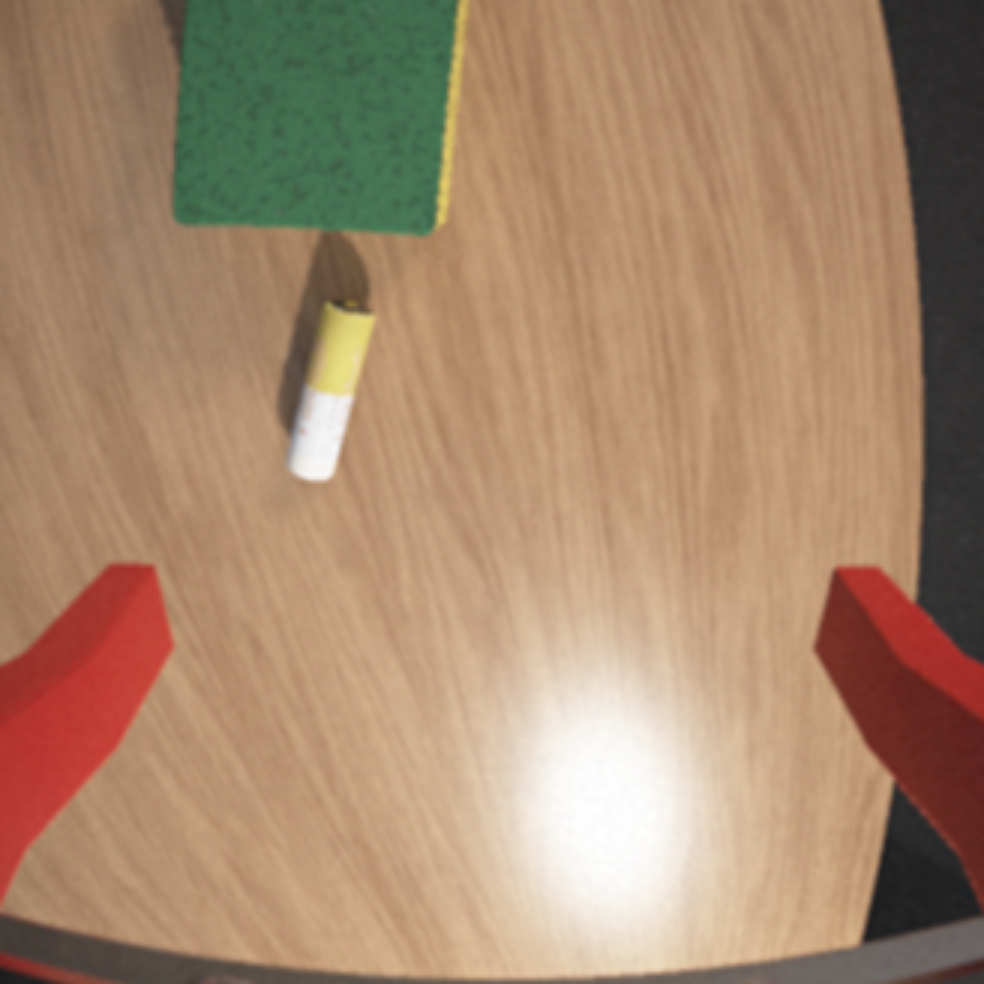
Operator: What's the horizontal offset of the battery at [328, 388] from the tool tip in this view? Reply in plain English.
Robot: That's 4.5 cm to the left.
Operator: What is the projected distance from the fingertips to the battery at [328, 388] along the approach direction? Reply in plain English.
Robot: Approximately 11.3 cm.
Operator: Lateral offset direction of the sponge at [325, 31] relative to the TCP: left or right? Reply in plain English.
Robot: The sponge at [325, 31]? left.
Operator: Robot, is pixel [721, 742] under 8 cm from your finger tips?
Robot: No.
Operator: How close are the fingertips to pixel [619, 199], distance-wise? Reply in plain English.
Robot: 14.1 cm from the fingertips.
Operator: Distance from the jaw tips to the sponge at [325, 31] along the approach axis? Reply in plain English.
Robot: 9.0 cm from the fingertips.
